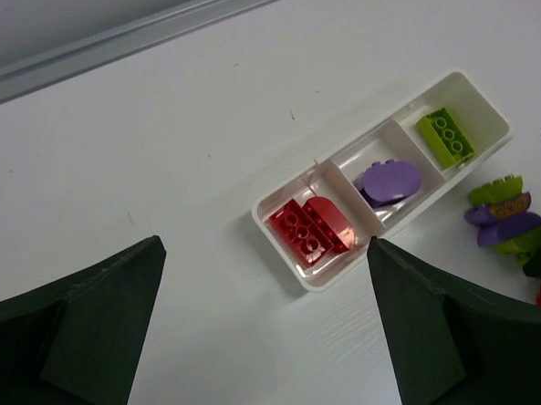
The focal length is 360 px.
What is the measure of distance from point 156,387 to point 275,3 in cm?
45.2

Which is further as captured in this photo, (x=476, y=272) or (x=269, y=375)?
(x=476, y=272)

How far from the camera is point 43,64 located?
403mm

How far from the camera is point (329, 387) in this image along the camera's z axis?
0.33 meters

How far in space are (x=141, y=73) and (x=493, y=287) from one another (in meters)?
0.45

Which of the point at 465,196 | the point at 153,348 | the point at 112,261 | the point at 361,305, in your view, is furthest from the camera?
the point at 465,196

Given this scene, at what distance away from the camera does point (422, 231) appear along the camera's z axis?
1.263 ft

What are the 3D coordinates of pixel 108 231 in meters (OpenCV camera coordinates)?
(-0.160, 0.028, 0.355)

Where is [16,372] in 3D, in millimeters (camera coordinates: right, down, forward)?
(-48, 32, 69)

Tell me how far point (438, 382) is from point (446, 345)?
12 mm

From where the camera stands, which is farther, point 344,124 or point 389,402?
point 344,124

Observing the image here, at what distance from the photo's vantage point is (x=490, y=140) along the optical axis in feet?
1.24

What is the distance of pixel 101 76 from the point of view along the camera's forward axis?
0.40 metres

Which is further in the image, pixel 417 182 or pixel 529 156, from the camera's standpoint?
pixel 529 156

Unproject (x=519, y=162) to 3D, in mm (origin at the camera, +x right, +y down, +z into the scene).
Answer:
(302, -48, 420)

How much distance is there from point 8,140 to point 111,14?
0.599 feet

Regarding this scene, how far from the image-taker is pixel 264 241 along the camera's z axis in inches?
14.43

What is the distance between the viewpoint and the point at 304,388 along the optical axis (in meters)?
0.33

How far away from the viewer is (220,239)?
0.36 metres

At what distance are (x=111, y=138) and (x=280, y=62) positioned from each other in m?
0.21

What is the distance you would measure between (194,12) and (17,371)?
457 mm

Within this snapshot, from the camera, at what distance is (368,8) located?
0.46m

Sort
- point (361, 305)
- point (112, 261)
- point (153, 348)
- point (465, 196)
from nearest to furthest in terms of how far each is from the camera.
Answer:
point (112, 261), point (153, 348), point (361, 305), point (465, 196)
